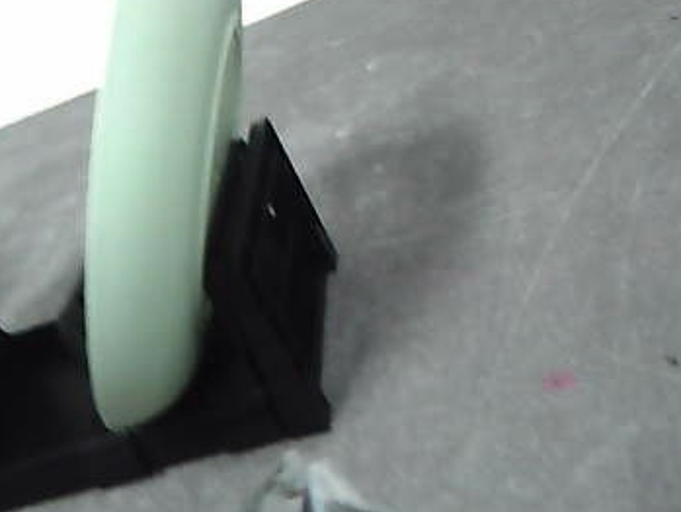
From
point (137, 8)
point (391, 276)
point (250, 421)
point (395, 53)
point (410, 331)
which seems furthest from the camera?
point (395, 53)

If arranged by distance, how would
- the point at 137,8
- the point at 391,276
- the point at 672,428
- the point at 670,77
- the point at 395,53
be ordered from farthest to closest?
the point at 395,53, the point at 670,77, the point at 391,276, the point at 672,428, the point at 137,8

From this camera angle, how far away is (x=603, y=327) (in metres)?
0.315

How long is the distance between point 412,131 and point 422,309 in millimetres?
158

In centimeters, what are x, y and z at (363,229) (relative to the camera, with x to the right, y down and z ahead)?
(1.1, -1.3, 43.3)

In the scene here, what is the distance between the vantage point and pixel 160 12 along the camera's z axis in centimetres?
25.1

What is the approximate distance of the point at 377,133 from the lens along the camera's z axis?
20.08 inches

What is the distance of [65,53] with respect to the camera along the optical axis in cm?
81.0

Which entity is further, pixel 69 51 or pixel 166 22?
pixel 69 51

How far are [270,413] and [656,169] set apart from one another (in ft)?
0.624

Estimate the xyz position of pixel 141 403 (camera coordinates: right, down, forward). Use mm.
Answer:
(-67, 50, 291)

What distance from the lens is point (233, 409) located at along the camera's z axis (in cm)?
32.7

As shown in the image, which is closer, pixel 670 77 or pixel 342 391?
pixel 342 391

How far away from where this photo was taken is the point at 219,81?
28.1 cm

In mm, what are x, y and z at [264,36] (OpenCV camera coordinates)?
(-63, -179, 732)

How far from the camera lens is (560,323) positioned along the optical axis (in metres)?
0.324

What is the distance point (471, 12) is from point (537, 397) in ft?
1.173

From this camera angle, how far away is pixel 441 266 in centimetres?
38.2

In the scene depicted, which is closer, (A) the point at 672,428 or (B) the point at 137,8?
(B) the point at 137,8

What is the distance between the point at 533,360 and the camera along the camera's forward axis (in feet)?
1.032

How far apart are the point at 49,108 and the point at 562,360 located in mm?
646

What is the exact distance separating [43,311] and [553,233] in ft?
0.965

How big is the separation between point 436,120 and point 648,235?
0.177 meters
